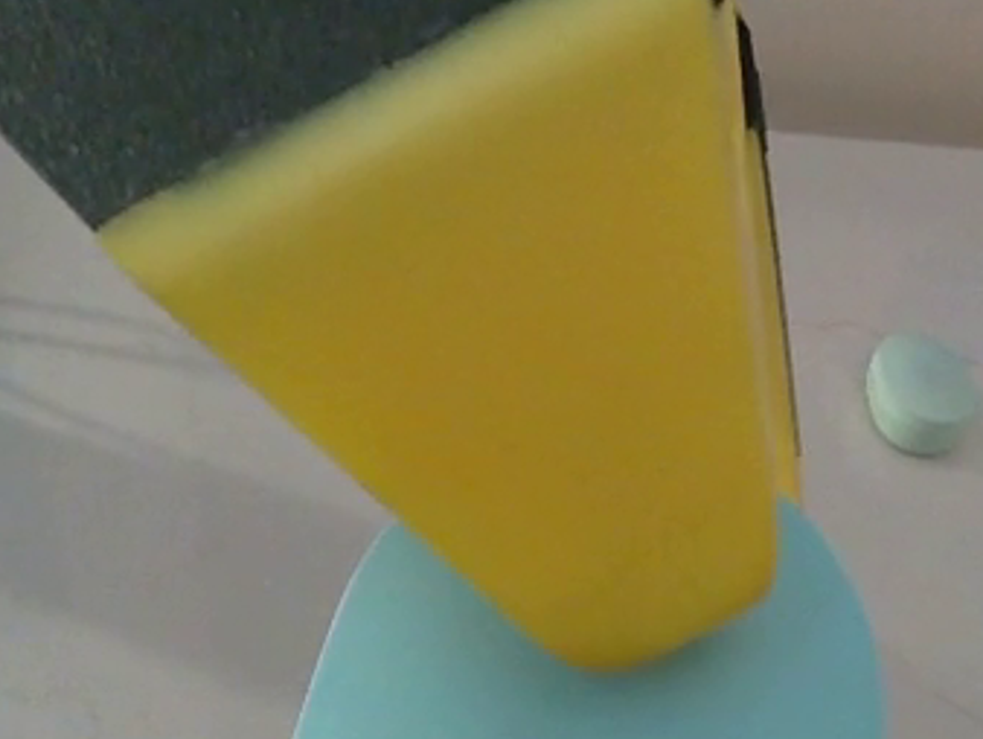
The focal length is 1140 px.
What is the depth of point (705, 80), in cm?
5.6
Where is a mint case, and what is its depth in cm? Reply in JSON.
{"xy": [920, 391], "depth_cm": 48.8}
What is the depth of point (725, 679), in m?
0.080
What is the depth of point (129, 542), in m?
0.402
